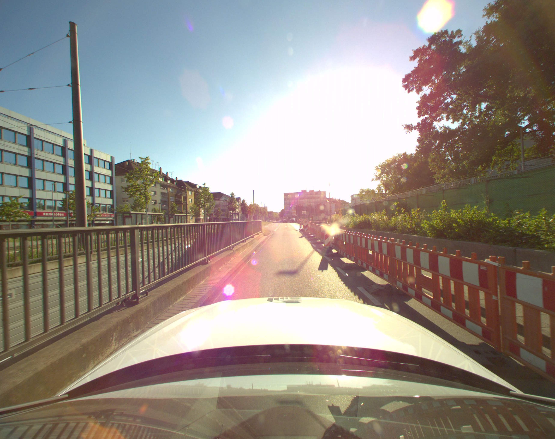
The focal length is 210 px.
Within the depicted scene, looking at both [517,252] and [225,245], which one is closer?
[517,252]

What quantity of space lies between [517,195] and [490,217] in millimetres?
1264

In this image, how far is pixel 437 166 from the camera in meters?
23.2

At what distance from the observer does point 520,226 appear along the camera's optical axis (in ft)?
16.0

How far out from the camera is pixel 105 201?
155 ft

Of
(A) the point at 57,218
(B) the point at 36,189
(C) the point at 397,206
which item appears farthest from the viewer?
(A) the point at 57,218

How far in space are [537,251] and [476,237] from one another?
5.48 feet

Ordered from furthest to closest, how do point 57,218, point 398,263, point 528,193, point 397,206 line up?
point 57,218
point 397,206
point 528,193
point 398,263

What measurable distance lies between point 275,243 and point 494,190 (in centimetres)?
1037

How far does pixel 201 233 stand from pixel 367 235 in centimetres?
1063

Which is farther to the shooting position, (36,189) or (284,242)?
(36,189)

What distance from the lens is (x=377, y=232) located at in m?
11.3

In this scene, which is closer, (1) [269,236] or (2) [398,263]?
(2) [398,263]

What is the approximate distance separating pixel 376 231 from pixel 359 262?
5976 millimetres

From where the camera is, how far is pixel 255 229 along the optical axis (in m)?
14.4

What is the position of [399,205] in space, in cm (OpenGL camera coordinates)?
(856, 93, -1504)

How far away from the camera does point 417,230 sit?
8.23 meters

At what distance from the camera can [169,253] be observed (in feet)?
12.1

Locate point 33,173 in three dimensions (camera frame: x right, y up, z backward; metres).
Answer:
(-40.25, 7.17, -33.73)

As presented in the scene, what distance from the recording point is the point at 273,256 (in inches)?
334

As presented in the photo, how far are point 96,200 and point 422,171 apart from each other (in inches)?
2702

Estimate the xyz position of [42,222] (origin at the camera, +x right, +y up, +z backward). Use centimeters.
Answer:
(-4032, -77, -3509)

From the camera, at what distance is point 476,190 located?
27.9 feet
